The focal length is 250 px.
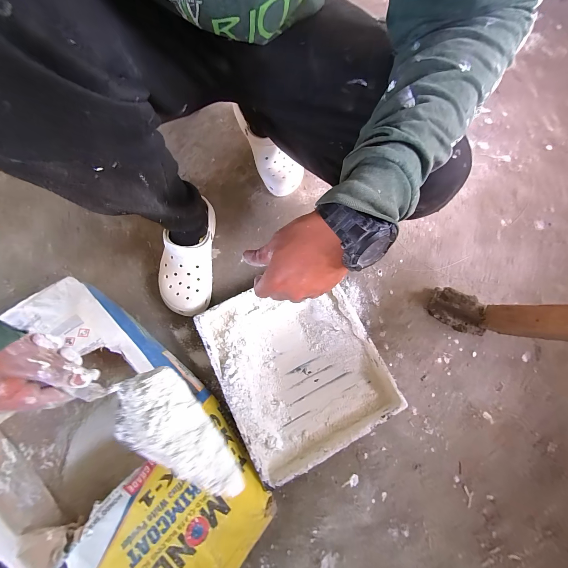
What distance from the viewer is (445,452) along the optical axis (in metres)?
0.505

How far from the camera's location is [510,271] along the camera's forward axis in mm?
618

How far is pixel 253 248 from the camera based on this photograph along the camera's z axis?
611mm

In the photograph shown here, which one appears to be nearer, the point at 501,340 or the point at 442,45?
the point at 442,45

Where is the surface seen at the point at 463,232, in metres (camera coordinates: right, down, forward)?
(0.460, -0.132, 0.641)

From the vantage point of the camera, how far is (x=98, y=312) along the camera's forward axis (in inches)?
17.50

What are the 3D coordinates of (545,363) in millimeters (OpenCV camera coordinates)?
(586, 179, 561)

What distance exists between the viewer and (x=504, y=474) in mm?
494

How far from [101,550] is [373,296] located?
0.628m

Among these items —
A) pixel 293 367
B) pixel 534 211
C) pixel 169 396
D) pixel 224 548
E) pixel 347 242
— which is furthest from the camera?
pixel 534 211

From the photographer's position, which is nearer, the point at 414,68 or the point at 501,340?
the point at 414,68

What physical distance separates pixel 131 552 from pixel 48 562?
10.0cm

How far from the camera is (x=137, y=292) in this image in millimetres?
569

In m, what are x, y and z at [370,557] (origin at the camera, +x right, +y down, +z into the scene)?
(0.157, 0.494, 0.453)

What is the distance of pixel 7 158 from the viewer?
0.526ft

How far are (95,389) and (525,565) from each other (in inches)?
30.83

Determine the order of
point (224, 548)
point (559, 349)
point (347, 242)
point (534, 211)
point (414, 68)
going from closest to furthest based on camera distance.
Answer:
point (347, 242)
point (414, 68)
point (224, 548)
point (559, 349)
point (534, 211)

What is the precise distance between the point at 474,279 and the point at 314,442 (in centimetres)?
52.8

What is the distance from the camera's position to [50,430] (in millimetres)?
479

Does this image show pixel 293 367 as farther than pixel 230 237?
No

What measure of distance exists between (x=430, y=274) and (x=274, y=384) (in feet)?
1.474

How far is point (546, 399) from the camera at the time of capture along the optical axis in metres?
0.537

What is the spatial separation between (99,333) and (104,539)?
29.4 cm
